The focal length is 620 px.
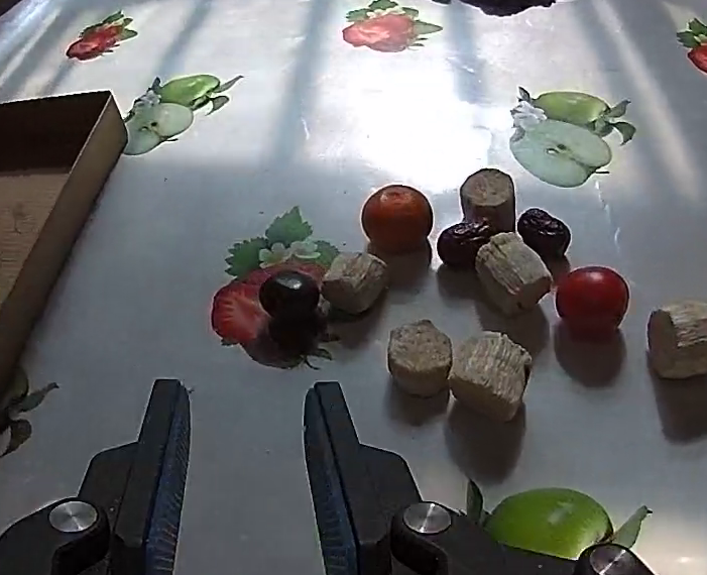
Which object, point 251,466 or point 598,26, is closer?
point 251,466

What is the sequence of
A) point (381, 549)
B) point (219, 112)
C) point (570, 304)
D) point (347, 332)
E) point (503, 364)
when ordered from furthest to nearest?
point (219, 112) > point (347, 332) > point (570, 304) > point (503, 364) > point (381, 549)

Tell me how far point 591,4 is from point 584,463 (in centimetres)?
35.9

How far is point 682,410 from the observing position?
0.735 ft

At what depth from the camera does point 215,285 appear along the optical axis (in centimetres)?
29.1

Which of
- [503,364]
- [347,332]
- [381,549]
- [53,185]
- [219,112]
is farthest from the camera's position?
[219,112]

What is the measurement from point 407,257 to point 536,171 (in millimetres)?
89

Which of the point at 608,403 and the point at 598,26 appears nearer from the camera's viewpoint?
the point at 608,403

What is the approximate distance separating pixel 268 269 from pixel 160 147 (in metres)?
0.13

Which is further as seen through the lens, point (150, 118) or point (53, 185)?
point (150, 118)

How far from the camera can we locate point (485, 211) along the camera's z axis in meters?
0.28

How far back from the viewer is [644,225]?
11.17 inches

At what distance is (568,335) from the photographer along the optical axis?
25.3 centimetres

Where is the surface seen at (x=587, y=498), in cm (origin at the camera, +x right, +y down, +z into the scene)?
(8.9, 7.8, 20.9)

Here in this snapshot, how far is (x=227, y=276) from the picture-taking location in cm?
29.3

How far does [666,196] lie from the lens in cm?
29.4

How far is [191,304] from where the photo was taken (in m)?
0.29

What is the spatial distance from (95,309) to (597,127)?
11.54 inches

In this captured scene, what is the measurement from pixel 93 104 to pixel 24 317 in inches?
6.23

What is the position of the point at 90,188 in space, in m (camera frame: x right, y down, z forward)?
(-0.151, -0.057, 0.332)

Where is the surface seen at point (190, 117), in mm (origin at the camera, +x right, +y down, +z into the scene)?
(-105, -111, 381)

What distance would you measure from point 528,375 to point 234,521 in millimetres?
121

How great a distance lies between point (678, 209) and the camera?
288 mm
